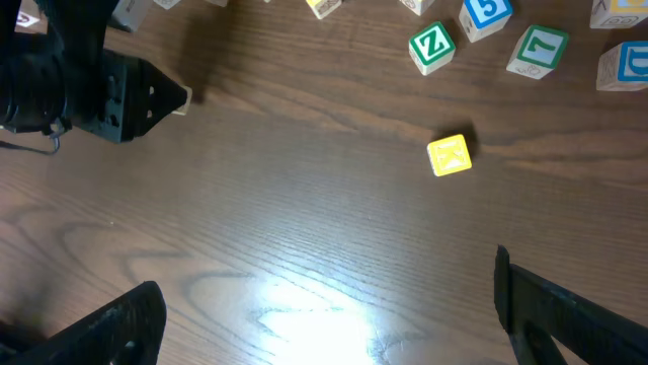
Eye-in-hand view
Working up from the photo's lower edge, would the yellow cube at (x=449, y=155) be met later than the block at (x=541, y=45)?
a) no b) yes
a)

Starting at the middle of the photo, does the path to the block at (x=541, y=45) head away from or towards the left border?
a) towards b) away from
b)

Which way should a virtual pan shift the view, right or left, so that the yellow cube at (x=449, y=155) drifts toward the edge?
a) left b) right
a)

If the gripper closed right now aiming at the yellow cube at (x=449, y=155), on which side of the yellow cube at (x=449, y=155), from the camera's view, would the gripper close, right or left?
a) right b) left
b)

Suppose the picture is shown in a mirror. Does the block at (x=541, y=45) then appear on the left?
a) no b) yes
b)

